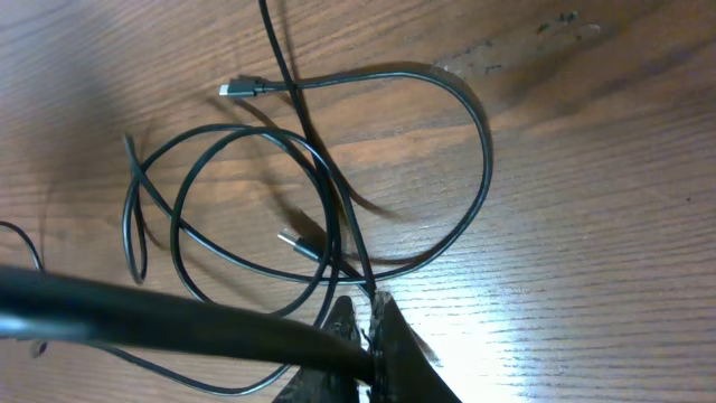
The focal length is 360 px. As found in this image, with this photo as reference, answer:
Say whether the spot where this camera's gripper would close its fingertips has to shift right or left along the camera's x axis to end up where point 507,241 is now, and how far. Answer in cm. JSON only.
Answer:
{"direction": "right", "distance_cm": 8.3}

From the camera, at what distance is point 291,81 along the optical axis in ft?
0.775

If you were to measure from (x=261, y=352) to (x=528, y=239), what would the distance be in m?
0.178

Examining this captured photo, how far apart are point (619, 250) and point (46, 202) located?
472 millimetres

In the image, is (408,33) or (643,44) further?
(408,33)

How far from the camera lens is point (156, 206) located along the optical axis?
298 millimetres

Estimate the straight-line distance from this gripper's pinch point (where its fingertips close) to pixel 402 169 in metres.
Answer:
0.134

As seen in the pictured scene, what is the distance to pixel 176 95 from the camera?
27.8cm

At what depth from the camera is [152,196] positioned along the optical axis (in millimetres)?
290

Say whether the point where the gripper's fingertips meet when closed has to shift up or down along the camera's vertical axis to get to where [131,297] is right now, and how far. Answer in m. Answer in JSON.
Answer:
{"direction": "up", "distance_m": 0.025}

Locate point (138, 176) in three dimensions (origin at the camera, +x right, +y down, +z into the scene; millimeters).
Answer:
(-178, -19, 296)

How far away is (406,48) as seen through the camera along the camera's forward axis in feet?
0.678

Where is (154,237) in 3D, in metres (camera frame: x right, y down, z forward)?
(-0.167, 0.032, 0.302)

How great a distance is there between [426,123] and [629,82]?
0.096m

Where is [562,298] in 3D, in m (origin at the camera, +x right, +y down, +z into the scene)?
(0.108, 0.051, 0.188)

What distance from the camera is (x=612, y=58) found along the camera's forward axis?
0.170 meters

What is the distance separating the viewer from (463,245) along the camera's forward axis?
20.5 centimetres

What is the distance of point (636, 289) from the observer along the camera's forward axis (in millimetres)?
175

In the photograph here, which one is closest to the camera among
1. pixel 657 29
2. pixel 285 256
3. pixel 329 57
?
pixel 657 29

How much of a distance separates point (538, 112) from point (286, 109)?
0.495 feet

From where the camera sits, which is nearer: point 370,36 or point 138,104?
point 370,36

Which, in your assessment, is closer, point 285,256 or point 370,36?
point 370,36

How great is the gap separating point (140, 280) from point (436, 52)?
11.77 inches

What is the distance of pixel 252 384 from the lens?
276 millimetres

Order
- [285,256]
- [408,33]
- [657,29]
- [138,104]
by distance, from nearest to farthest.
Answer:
[657,29], [408,33], [285,256], [138,104]

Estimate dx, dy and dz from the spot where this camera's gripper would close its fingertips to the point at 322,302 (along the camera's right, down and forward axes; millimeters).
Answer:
(-21, 34, 150)

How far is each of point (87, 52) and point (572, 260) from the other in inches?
15.70
